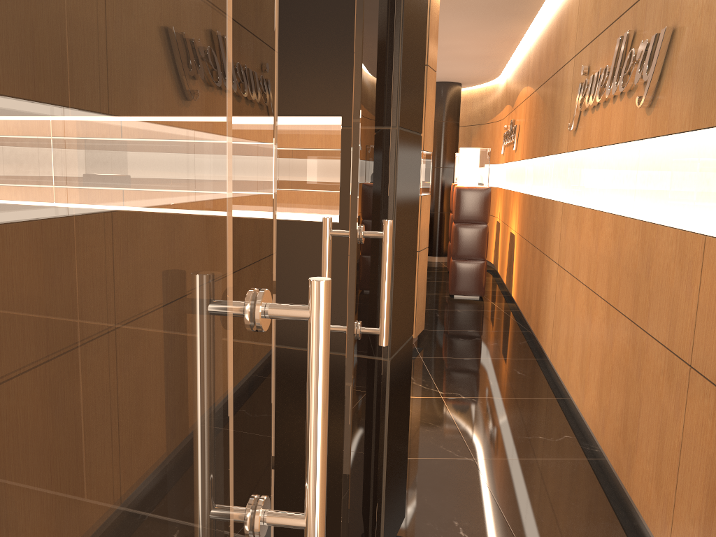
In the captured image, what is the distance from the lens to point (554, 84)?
18.8 ft

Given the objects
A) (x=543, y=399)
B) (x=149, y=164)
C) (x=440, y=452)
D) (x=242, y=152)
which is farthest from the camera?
(x=543, y=399)

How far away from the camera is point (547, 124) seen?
601cm

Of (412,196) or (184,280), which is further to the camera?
(412,196)

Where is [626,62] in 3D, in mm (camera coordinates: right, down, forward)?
(1445, -1107, 3332)

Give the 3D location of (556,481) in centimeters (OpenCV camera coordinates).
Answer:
(109, 117, 341)

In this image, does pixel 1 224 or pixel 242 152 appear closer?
pixel 1 224

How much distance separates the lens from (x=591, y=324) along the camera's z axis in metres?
3.96

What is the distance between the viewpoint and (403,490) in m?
2.83

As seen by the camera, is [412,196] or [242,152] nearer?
[242,152]

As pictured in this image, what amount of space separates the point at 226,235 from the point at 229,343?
0.34 feet

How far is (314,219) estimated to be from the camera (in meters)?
2.42

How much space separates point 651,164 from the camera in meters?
3.01

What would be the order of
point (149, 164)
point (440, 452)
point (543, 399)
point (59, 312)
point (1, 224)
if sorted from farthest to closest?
point (543, 399) → point (440, 452) → point (149, 164) → point (59, 312) → point (1, 224)

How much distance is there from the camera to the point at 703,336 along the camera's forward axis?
233 cm

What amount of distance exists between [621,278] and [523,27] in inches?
181

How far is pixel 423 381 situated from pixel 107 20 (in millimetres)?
4795

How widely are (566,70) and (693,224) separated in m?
3.17

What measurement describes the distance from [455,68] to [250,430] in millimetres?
9939

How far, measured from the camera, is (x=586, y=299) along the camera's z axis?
4141 millimetres

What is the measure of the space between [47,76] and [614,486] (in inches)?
144

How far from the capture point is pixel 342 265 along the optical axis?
2.40 m

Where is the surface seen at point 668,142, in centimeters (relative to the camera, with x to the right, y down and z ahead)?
(140, -57, 279)
